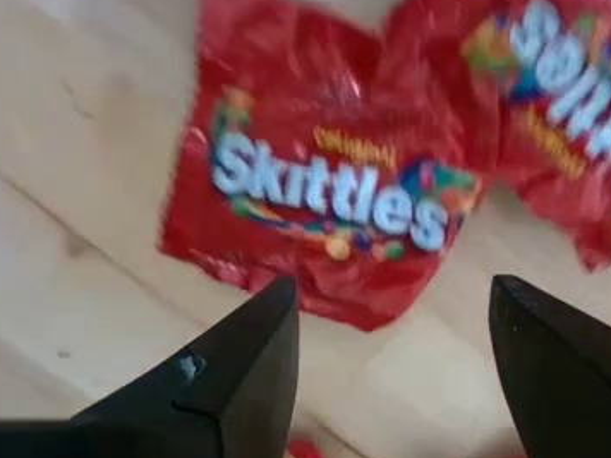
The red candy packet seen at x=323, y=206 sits 127 millimetres from the camera.
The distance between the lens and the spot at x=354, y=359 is 155 millimetres.
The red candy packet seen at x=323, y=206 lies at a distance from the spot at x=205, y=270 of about 40 millimetres.
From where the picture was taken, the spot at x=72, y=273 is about 158 millimetres away.
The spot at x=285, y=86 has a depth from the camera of 123 millimetres.
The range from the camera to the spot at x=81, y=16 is 131 millimetres.
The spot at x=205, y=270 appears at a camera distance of 148 millimetres.
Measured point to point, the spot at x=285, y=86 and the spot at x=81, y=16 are 51 millimetres apart.
